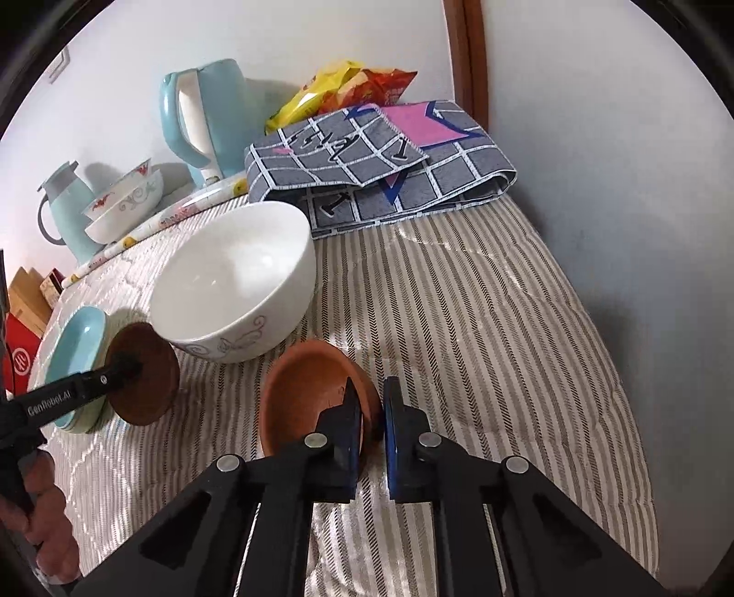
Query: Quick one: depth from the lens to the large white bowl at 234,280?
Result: Depth: 20.1 cm.
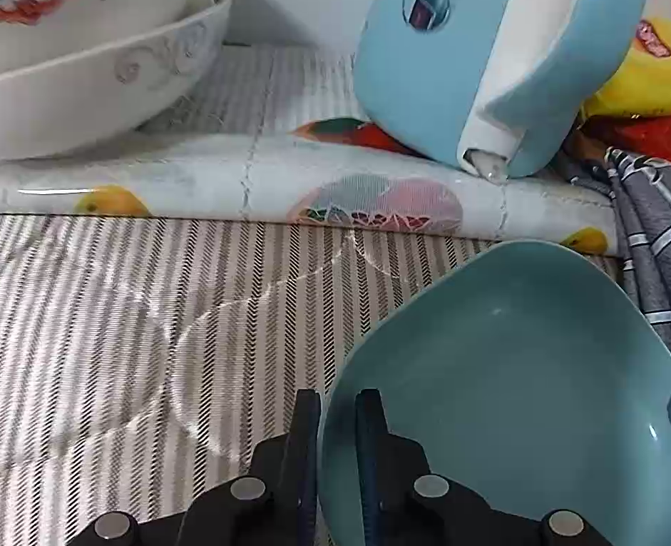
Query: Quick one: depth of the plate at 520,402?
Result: Depth: 14.3 cm.
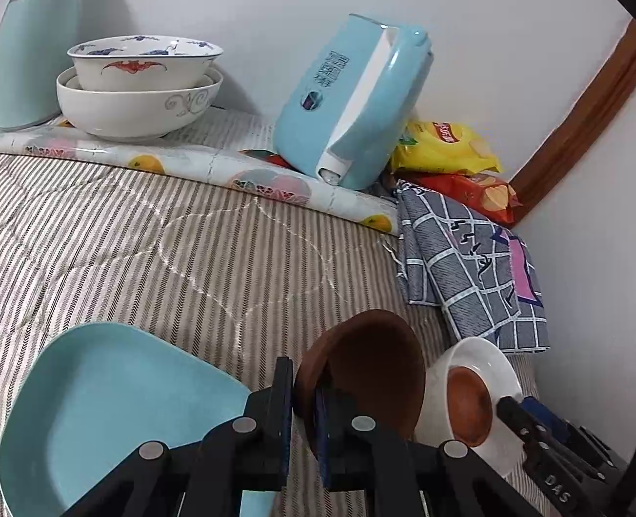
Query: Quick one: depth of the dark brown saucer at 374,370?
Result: Depth: 13.5 cm.
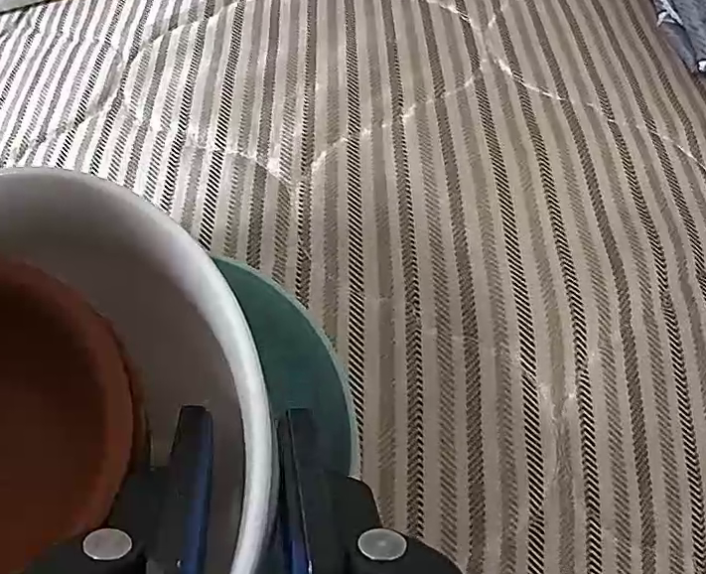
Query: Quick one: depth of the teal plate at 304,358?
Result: Depth: 12.3 cm.
